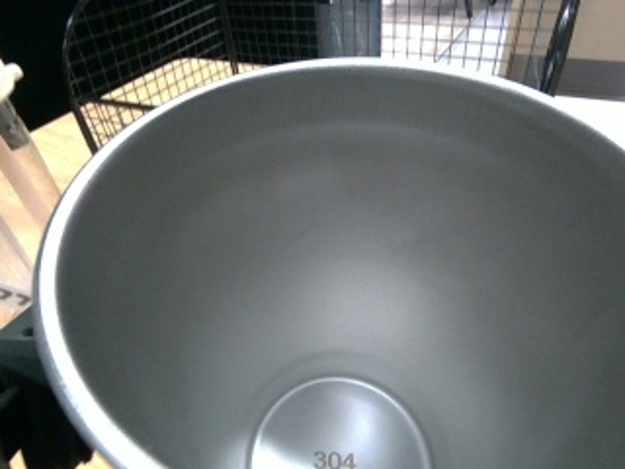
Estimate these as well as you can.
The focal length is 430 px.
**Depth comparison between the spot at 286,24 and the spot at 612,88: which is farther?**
The spot at 612,88.

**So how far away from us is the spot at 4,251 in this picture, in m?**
0.22 meters.

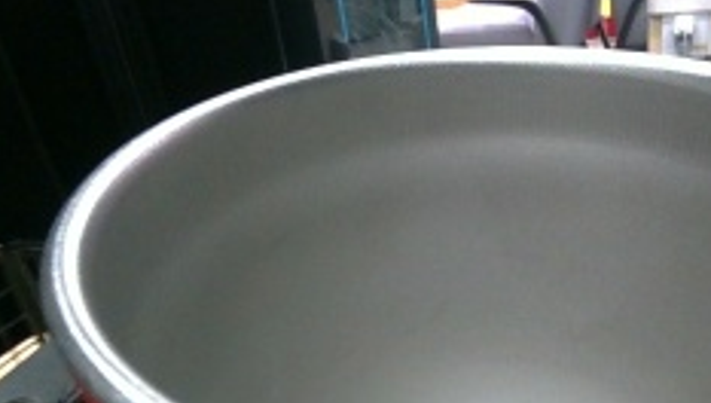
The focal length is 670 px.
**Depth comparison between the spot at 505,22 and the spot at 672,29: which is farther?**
The spot at 505,22.

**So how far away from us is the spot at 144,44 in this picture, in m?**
1.39 meters.

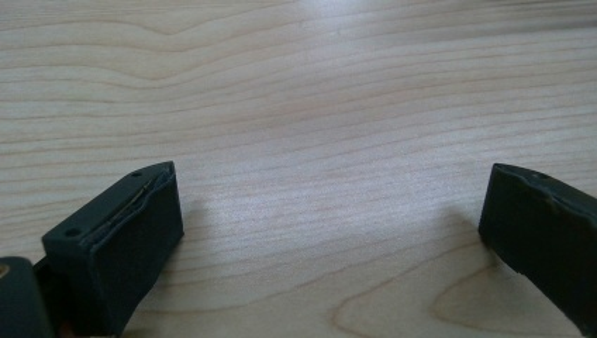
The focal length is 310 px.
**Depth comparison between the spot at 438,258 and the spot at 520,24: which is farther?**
The spot at 520,24.

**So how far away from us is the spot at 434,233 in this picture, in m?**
0.10 meters.

